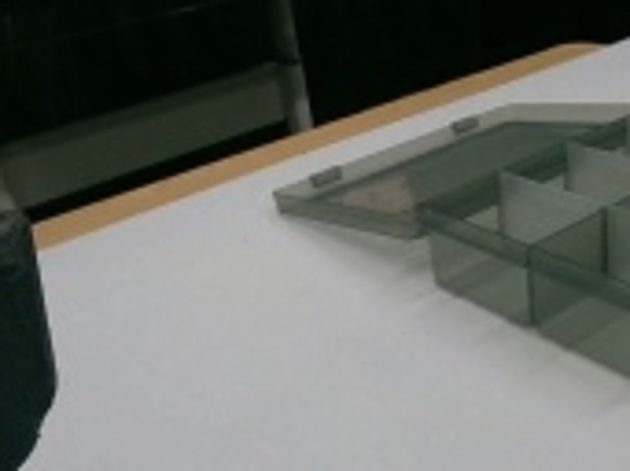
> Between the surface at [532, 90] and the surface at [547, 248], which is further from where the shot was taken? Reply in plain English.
The surface at [532, 90] is further.
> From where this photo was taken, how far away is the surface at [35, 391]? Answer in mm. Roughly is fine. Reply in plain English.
Estimated at 84mm.
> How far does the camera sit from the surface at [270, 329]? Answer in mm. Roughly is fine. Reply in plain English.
Around 360mm.
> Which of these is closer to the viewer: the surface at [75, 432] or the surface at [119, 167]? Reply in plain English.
The surface at [75, 432], by the look of it.
